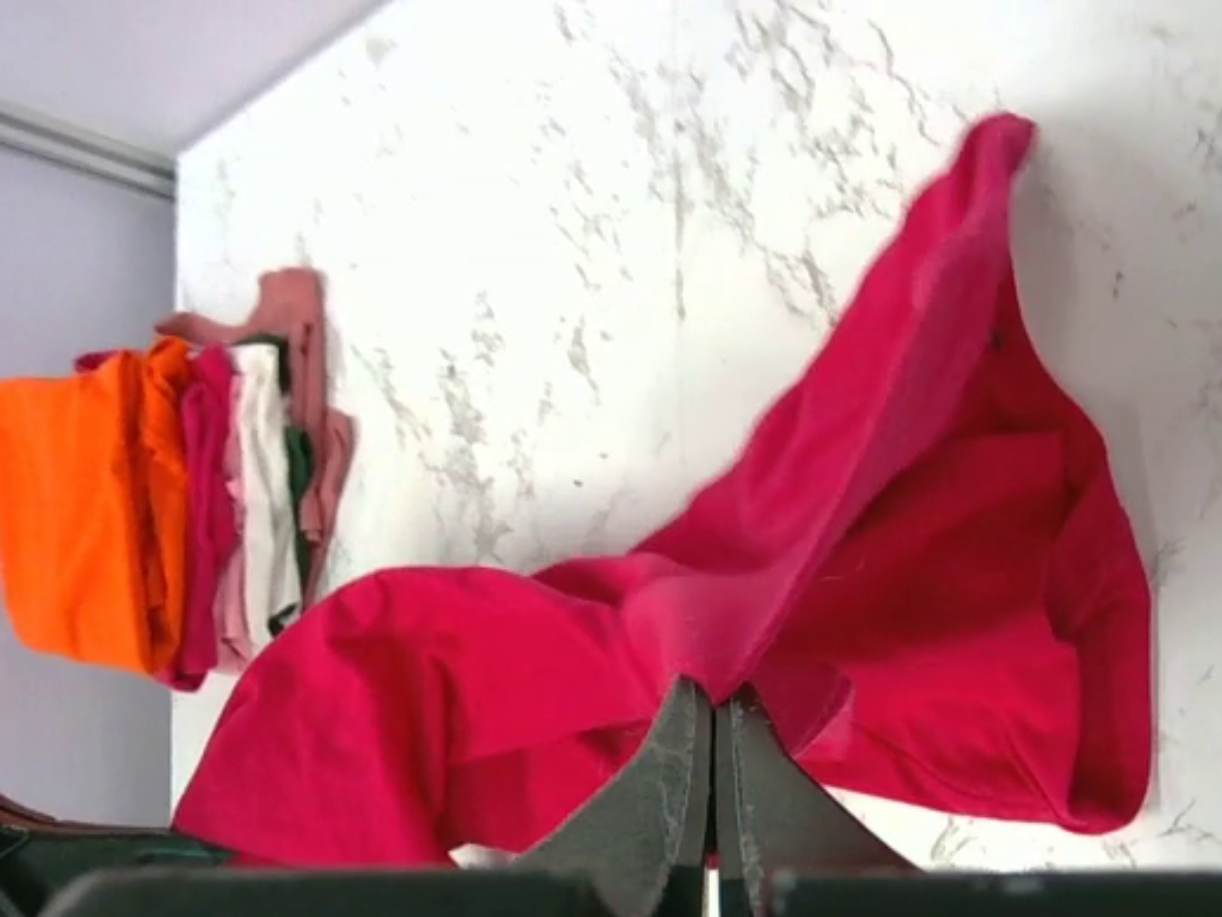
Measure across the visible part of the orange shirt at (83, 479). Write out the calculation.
Real size ~ 19.9 cm
Endpoints: (80, 659), (86, 373)
Size in the image = sqrt((86 - 80)**2 + (659 - 373)**2) = 286 px
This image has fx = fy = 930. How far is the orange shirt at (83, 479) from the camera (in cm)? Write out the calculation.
Distance = focal length * real size / size in the image = 930 * 19.9 / 286 = 64.7 cm
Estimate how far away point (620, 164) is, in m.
0.478
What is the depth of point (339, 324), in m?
0.641
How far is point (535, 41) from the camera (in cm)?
52.1
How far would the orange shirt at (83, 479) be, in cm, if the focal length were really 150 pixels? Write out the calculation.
Distance = focal length * real size / size in the image = 150 * 19.9 / 286 = 10.4 cm
